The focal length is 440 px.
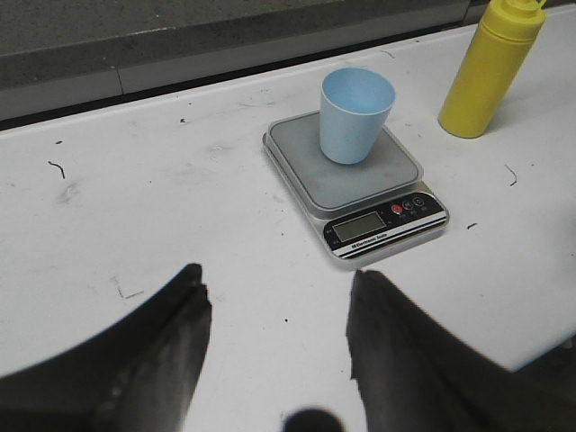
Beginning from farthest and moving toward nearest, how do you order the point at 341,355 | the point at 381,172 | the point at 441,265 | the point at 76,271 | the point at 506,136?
the point at 506,136 → the point at 381,172 → the point at 441,265 → the point at 76,271 → the point at 341,355

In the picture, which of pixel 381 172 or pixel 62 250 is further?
pixel 381 172

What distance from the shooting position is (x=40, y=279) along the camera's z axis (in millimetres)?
414

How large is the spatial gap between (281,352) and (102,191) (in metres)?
0.26

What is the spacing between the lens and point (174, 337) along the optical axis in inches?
3.51

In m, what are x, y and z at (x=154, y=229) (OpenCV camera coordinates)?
(-0.140, 0.035, 0.460)

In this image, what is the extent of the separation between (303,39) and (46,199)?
1.318ft

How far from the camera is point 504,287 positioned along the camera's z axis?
44.8 cm

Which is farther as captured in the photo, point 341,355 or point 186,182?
point 186,182

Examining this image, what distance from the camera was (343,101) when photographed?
48.0 centimetres

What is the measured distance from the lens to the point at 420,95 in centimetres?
64.6

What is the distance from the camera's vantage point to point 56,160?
51.1 cm

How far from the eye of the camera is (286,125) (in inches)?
20.62

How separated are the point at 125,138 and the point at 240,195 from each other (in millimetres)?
168

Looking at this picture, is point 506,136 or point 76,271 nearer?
point 76,271

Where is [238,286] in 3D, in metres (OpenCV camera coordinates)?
(-0.049, 0.087, 0.425)

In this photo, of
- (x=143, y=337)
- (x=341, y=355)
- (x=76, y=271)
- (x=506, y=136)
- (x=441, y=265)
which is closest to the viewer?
(x=143, y=337)

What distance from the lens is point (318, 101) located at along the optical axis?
619 mm

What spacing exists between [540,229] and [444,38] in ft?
1.31

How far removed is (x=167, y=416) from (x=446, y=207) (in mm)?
473

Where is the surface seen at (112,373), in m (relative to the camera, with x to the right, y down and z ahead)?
(-0.027, 0.027, 0.068)

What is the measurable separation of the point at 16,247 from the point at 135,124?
0.660 ft

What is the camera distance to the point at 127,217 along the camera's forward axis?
1.536 ft
